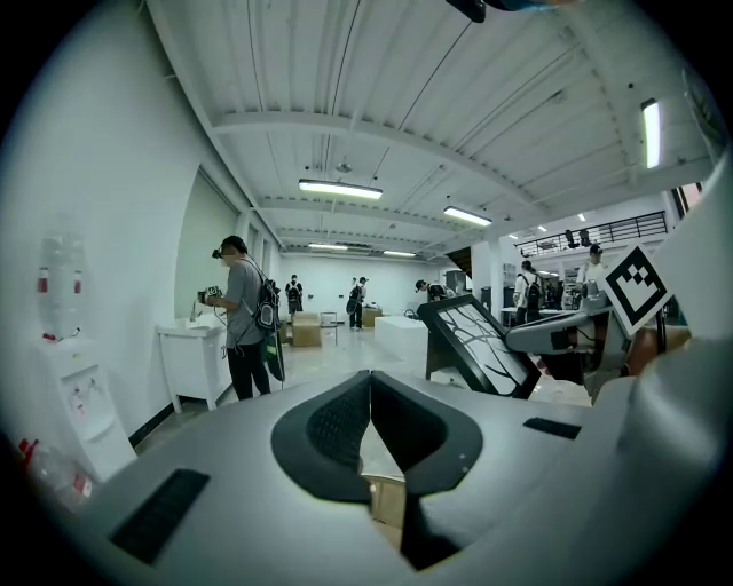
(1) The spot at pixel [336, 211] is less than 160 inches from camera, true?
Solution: Yep
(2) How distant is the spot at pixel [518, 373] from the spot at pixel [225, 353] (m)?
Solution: 2.101 metres
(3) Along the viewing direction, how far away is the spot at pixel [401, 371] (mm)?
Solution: 2394 millimetres
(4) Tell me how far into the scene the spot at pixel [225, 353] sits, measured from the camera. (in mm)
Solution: 1384 millimetres
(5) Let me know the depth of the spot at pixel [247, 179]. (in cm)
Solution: 215.6 centimetres
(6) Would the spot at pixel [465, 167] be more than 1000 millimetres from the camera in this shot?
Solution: Yep
